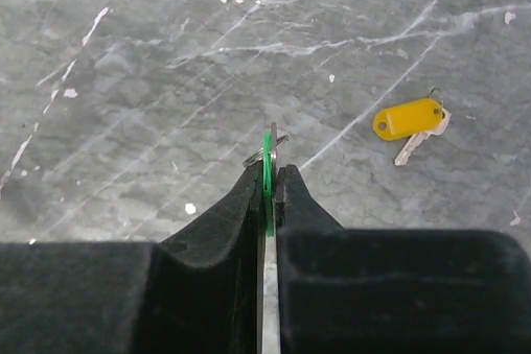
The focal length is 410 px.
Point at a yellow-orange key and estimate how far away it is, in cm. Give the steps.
Pixel: (394, 123)
Edge pixels: (373, 129), (441, 110)
Size in the image = √((441 - 373)² + (129 - 110)²) = 71 px
True size ≈ 4.9 cm
Distance from the camera = focal length × true size / size in the image = 410 × 4.9 / 71 = 28.3 cm
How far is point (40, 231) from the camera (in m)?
0.266
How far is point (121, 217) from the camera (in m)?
0.271
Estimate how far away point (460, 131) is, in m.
0.291
